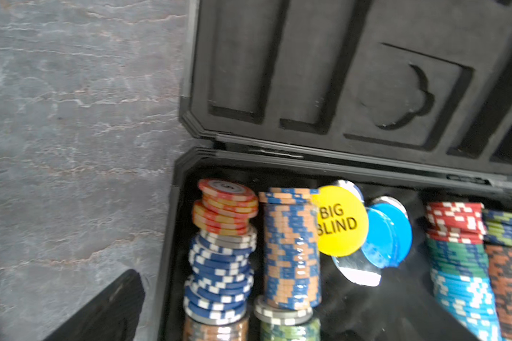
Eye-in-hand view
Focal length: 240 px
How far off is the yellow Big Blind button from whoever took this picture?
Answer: 0.184 metres
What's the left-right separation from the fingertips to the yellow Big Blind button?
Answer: Right by 0.063 metres
